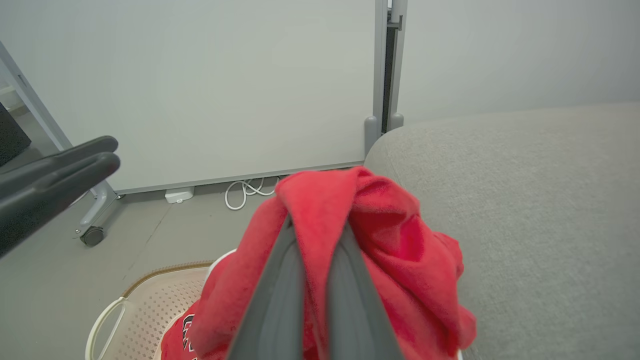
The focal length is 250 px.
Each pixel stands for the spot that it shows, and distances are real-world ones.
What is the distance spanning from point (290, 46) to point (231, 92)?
0.21 metres

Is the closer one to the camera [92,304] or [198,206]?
[92,304]

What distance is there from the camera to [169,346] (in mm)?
468

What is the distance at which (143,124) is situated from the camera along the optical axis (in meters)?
0.72

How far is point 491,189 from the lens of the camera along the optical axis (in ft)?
0.92

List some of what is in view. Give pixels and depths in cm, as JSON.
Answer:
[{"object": "castor leg", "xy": [93, 232], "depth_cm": 75.9}, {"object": "basket", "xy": [150, 305], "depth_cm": 48.6}]

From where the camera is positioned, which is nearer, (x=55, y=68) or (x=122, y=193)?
(x=55, y=68)

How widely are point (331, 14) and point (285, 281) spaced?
66.8cm

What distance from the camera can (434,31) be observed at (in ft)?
1.99

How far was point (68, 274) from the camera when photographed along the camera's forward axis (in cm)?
68.4

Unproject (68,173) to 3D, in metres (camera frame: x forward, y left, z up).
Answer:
(0.131, 0.141, 0.003)

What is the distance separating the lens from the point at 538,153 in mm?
312

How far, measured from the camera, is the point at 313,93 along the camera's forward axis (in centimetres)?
69.3

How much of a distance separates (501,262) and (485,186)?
0.338 ft

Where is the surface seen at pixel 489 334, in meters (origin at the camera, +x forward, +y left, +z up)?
(0.182, -0.134, -0.121)

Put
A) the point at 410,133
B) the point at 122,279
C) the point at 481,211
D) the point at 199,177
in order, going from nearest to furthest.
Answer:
the point at 481,211, the point at 410,133, the point at 122,279, the point at 199,177

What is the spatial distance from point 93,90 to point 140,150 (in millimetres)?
205

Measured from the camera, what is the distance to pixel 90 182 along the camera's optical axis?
0.14 meters
